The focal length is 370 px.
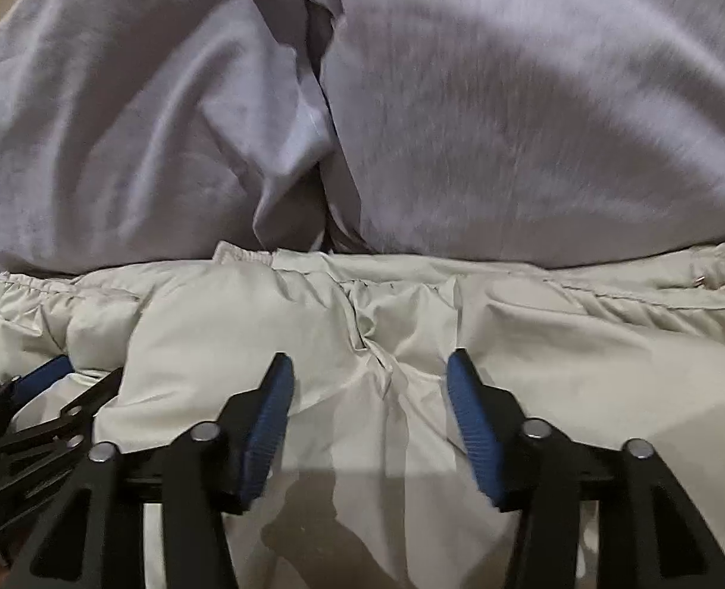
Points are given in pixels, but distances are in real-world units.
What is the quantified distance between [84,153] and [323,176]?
0.181 m

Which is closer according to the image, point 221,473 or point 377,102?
point 221,473

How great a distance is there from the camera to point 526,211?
158 mm

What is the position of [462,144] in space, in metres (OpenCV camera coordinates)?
(0.043, -0.064, 0.145)

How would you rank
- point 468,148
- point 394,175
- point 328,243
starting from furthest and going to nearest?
point 328,243, point 394,175, point 468,148

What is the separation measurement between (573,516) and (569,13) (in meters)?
0.168

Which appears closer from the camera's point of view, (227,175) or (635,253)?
(635,253)

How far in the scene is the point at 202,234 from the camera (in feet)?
0.823

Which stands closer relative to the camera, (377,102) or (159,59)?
(377,102)

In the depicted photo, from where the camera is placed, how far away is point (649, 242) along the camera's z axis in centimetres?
15.2

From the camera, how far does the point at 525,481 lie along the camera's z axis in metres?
0.066

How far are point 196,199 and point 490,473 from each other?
237mm

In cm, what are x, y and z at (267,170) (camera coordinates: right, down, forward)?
(-5.7, -7.3, 20.6)

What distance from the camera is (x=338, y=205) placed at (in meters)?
0.208

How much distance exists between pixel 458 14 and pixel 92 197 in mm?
264

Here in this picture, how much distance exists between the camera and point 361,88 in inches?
5.63

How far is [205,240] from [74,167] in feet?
0.402

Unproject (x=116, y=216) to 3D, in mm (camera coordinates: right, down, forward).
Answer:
(-182, -54, 222)

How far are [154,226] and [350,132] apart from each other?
166 mm

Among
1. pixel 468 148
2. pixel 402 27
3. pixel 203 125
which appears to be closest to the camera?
pixel 402 27

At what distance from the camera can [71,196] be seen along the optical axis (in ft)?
0.680

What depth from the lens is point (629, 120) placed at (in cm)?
11.4

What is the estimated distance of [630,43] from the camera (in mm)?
94
